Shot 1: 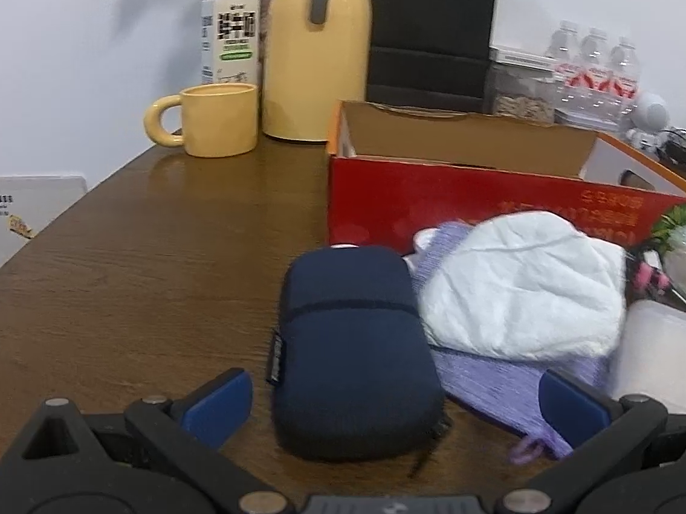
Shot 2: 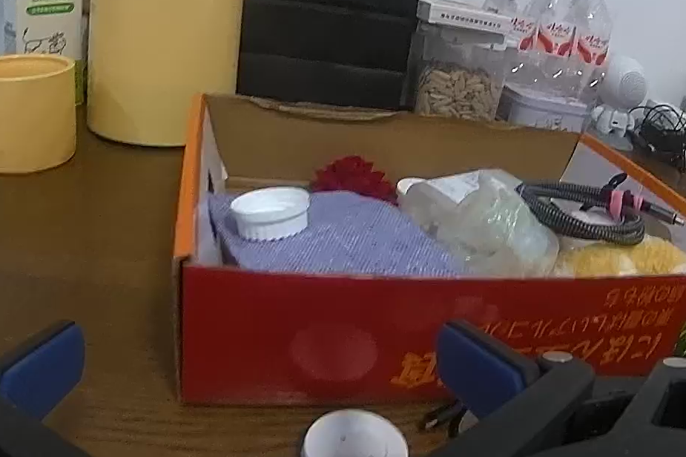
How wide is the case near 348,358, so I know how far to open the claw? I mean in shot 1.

2.8 inches

